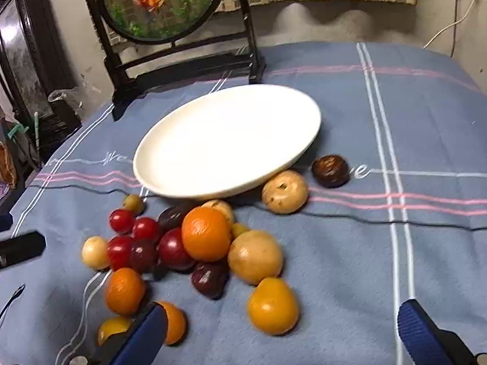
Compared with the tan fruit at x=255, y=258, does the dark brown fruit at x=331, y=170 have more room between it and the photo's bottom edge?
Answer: yes
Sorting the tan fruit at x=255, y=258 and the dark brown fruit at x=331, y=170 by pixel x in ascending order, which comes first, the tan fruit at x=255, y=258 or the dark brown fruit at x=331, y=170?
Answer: the tan fruit
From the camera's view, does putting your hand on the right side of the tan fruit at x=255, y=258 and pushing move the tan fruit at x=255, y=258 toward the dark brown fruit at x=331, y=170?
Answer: no
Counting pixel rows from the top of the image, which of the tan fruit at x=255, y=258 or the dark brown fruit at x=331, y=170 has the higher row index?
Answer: the tan fruit
